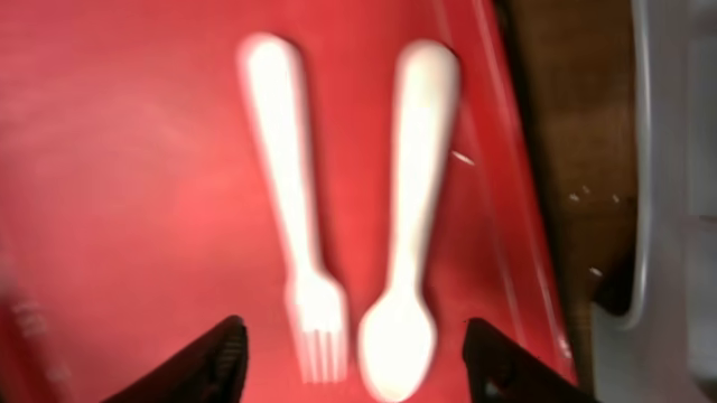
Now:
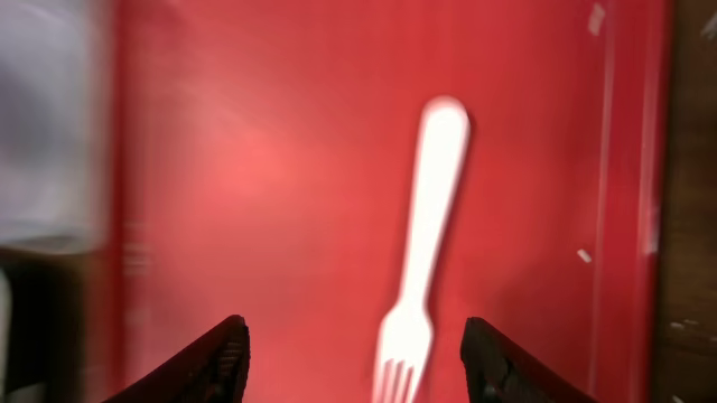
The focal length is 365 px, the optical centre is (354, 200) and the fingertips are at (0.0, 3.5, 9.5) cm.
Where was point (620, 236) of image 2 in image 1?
[490, 123]
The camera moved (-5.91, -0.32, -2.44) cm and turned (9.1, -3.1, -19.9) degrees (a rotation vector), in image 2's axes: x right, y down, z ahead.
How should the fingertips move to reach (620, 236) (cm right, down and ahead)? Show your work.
Match in image 1: (490, 123)
Lens distortion: small
Corrected for the turn = (490, 123) rotated by (-9.1, 3.1, 19.9) degrees = (520, 234)
Disparity in x = 520 - 620 = -100 px
Pixels from centre = 520 - 354 = 166 px
Depth = (focal length * move right - pixels from centre * move ahead) / disparity = (365 * (-5.91) - 166 * (-2.44)) / (-100) = (-2157.15 - (-405.04)) / (-100) = -1752.11 / (-100) = 17.5 cm
Right of the camera: about 12.9 cm
Down from the camera: about 1.8 cm
From the fingertips = (right, down, depth) - fingertips = (12.9, 1.8, 17.5) - (0.0, 3.5, 9.5) = (12.9, -1.7, 8.0) cm
Between the fingers? no
